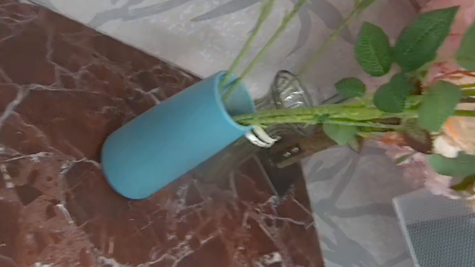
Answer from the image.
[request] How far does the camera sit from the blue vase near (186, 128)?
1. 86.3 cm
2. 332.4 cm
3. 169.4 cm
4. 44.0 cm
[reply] 4.
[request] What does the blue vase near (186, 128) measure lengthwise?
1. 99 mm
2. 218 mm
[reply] 2.
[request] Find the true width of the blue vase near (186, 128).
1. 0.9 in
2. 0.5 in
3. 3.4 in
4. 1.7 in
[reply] 3.
